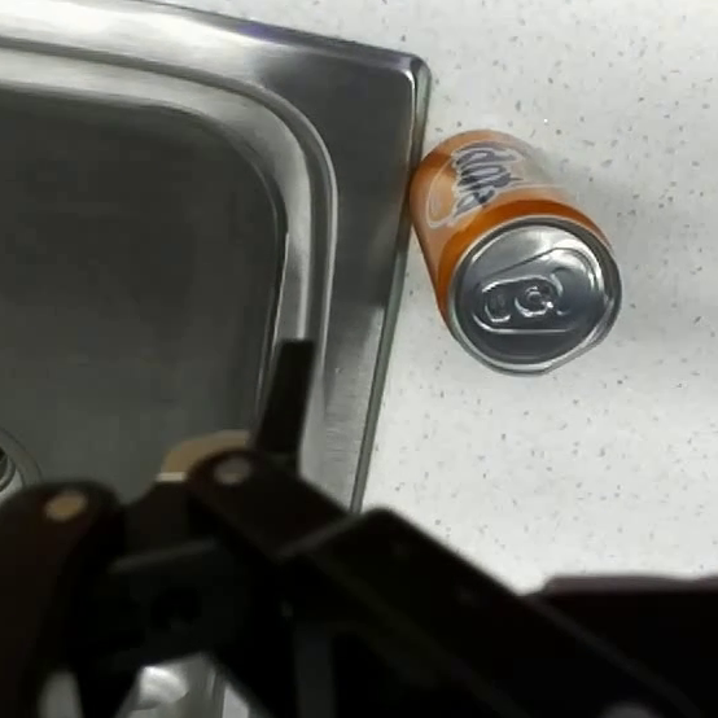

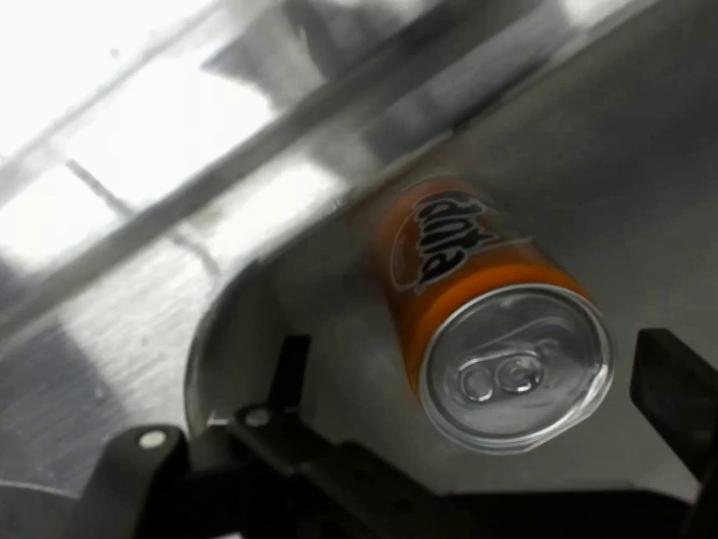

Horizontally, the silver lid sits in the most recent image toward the right.
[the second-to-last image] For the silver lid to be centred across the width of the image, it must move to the left.
